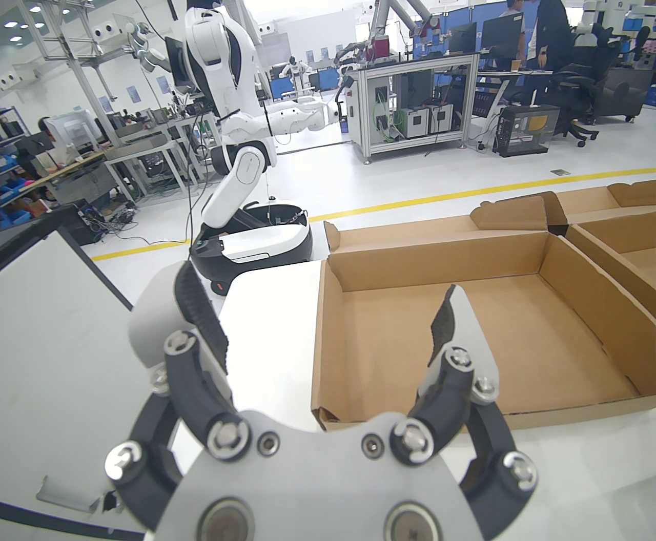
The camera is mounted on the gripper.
Depth reading at the spot at 544,327 in feet?
Answer: Roughly 0.9 ft from the viewpoint.
Seen from the camera, which is farther off, the spot at 456,155 or the spot at 218,189?
Answer: It would be the spot at 456,155.
Of the two, the spot at 562,236 and the spot at 254,167, which one is farther back?
Answer: The spot at 254,167 is farther.
Next, the distance between the spot at 544,327 and the spot at 456,155. Answer in feet.
Answer: 9.9 ft
What depth does the camera see the spot at 398,112 at in feet?
Answer: Roughly 9.4 ft from the viewpoint.
does the camera sit more than 7.6 ft from the spot at 252,159
Yes or no?
Answer: no
